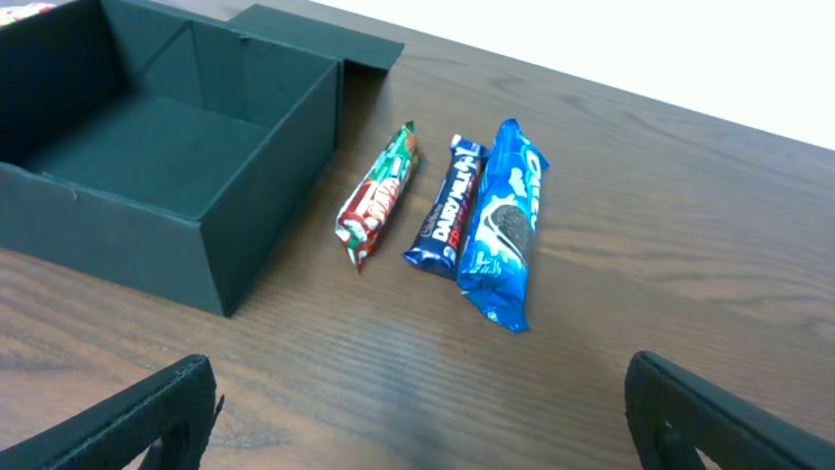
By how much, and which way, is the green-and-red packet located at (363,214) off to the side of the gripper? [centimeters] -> 3.4 cm left
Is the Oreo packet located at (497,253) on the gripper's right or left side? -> Right
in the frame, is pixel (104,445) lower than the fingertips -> Yes
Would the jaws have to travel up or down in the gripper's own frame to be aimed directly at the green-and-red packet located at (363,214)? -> Down
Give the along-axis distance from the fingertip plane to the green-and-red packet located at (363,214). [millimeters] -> Approximately 188 mm
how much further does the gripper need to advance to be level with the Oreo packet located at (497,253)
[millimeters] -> Approximately 155 mm
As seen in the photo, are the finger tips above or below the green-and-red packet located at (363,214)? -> Below
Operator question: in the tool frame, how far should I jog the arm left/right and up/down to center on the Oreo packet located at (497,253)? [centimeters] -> 5.0 cm right, then 4.6 cm down
